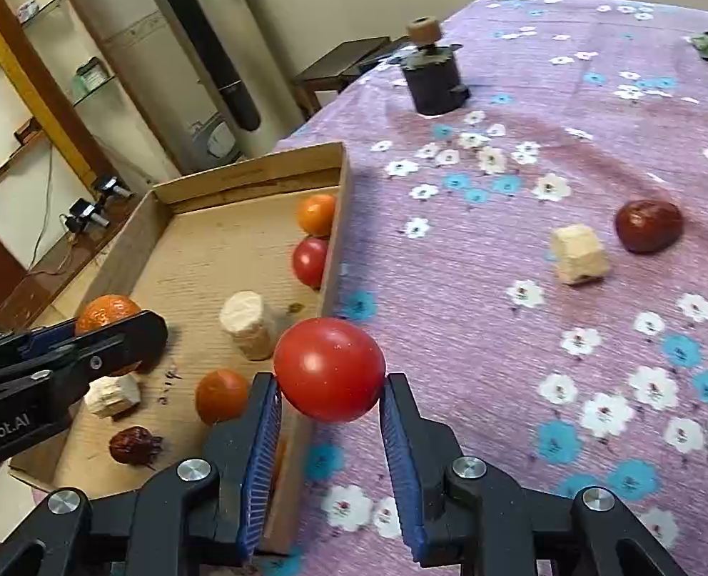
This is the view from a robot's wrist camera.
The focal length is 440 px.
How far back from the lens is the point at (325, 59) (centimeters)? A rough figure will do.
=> 160 centimeters.
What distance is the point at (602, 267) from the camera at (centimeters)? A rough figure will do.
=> 21 centimeters.
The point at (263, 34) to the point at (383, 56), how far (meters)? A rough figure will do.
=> 0.95 meters.
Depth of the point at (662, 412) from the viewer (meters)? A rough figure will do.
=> 0.16 meters.
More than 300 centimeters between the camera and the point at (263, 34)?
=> No.
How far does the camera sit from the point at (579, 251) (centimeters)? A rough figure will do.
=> 21 centimeters.
